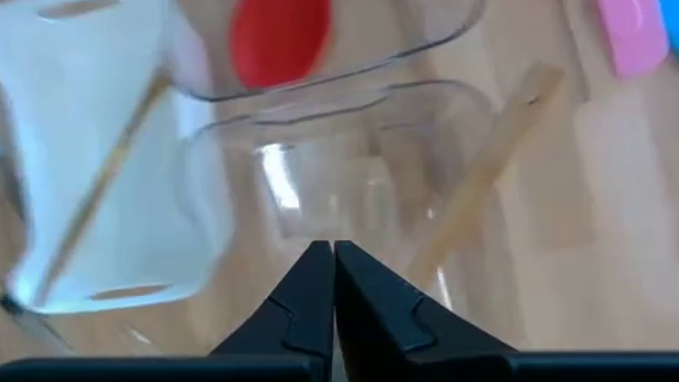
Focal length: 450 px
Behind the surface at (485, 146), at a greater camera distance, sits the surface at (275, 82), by 8.4 cm.
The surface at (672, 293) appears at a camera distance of 33.1 cm.
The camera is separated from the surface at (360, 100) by 33.1 cm.
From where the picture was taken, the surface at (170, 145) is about 33.7 cm away.
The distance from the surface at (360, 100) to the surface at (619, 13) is 17.4 cm.
